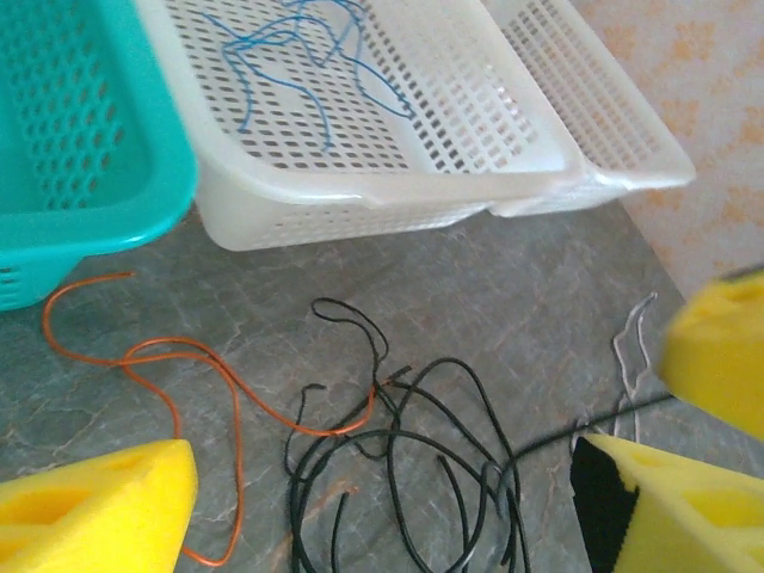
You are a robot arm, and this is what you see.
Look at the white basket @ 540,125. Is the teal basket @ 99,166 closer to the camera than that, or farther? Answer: closer
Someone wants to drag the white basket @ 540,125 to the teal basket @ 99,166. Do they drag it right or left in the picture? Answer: left
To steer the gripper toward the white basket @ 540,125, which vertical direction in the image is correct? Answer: up
